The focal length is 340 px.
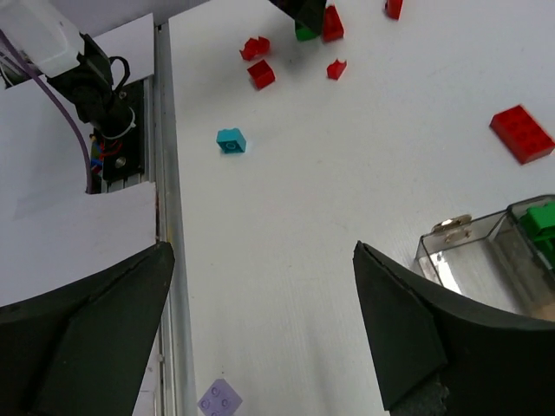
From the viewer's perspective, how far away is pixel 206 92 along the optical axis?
1.859ft

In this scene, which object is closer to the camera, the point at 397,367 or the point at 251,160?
the point at 397,367

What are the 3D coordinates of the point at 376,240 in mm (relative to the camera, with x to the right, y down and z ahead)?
(113, 31, 387)

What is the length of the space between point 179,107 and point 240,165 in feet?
0.586

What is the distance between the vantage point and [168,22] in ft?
2.246

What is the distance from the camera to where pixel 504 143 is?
0.392 m

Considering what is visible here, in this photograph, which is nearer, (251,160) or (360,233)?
(360,233)

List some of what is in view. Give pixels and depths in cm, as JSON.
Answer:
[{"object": "tray", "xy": [473, 251], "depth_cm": 35.4}, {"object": "cyan brick", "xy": [231, 139], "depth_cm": 46.8}]

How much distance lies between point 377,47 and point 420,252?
13.09 inches

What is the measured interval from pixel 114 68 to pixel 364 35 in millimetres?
474

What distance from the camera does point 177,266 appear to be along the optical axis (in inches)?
17.62

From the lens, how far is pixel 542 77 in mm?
413

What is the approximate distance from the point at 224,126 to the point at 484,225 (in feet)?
1.231

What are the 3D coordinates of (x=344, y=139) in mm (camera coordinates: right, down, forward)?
(89, -98, 454)

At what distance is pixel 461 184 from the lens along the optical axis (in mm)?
387

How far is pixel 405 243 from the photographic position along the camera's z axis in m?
0.377

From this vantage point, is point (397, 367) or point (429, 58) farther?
point (429, 58)

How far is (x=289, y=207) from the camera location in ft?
1.428
